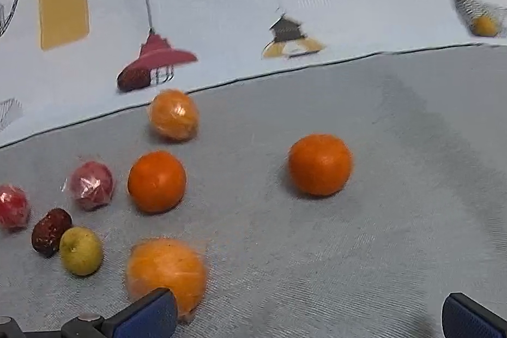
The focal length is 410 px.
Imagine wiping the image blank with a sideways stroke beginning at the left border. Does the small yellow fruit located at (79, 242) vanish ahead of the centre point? Yes
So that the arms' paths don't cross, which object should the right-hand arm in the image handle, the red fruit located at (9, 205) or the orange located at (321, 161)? The orange
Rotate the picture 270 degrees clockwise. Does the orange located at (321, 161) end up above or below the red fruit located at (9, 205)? Above
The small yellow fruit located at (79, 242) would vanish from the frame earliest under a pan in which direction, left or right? Right
